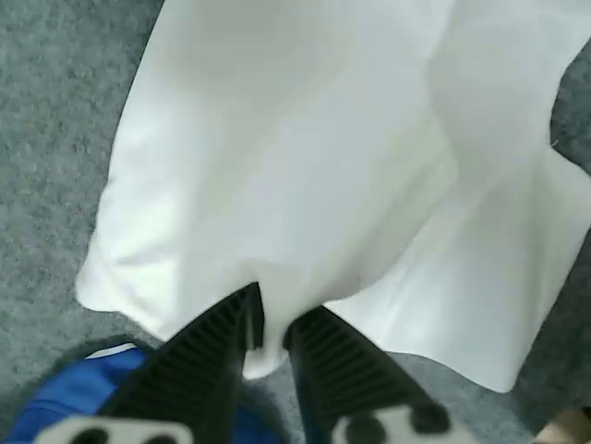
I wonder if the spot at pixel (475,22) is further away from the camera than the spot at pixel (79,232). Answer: No
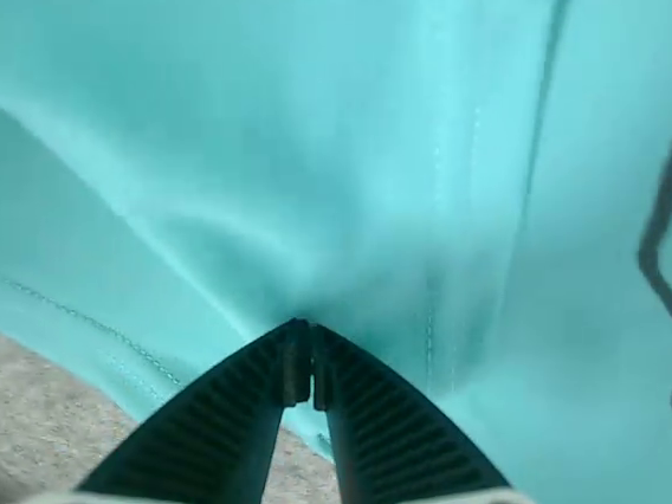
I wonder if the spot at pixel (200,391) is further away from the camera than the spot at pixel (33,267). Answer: No
